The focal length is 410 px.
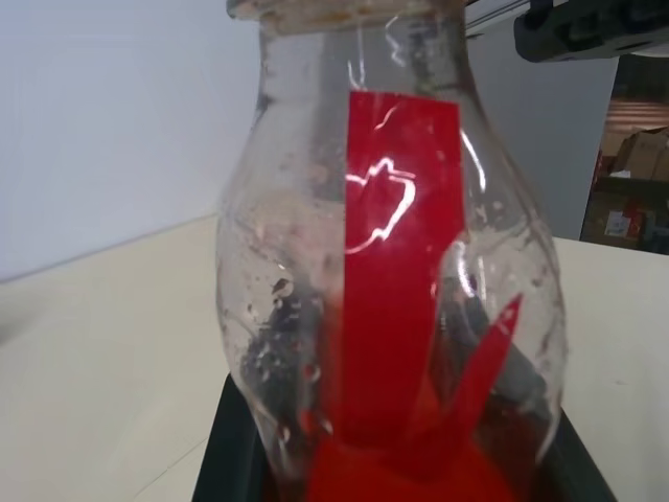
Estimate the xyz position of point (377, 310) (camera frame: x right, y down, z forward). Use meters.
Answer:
(0.006, 0.008, 0.060)

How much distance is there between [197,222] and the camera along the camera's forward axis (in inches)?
26.34

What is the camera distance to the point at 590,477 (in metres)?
0.07

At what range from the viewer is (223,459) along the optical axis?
0.06 meters

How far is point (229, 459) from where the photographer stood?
6.2 centimetres

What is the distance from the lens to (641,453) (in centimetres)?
25.0

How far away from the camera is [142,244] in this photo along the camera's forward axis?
1.918ft

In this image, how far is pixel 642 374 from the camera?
31.0 centimetres

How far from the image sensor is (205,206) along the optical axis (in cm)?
71.5

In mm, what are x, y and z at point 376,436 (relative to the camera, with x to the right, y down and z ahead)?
(5, 23, 51)

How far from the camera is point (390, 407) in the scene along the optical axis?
49 mm
